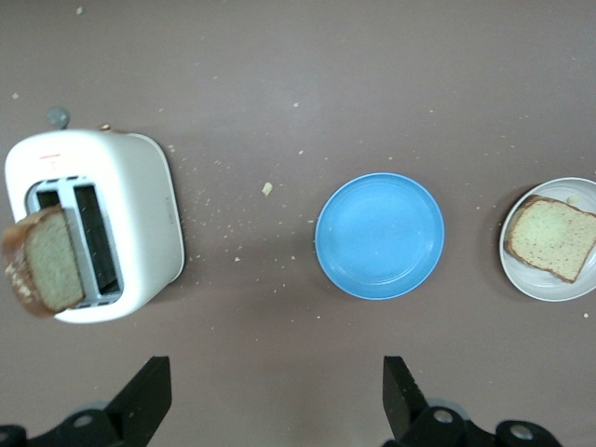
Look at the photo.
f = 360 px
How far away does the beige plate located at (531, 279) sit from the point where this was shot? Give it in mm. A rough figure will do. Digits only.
584
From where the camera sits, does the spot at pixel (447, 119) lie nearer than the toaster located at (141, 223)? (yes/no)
no
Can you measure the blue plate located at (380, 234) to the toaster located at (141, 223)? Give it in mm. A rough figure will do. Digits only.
347
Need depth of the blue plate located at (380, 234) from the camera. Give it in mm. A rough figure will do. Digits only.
571
